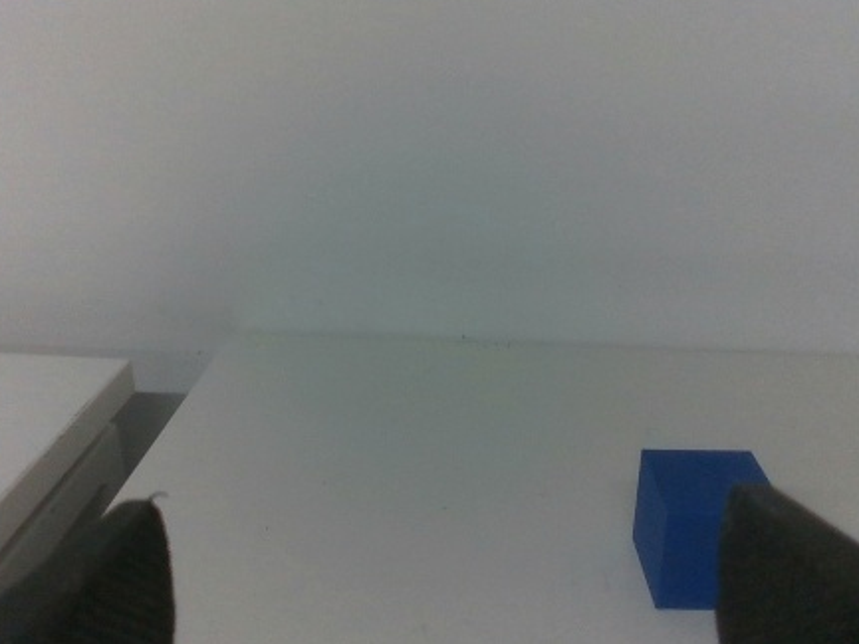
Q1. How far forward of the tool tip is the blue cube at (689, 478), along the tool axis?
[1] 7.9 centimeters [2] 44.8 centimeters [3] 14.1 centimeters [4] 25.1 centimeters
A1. 4

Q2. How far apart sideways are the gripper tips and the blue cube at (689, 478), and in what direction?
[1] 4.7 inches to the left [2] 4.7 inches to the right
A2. 2

